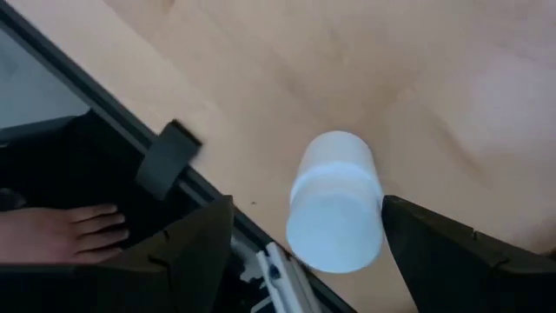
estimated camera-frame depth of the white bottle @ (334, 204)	0.10 m
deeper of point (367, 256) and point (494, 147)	point (494, 147)
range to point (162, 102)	0.18 m
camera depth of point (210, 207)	0.09 m
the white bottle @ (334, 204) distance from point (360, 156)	0.04 m
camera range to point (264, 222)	0.20 m
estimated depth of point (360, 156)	0.14 m
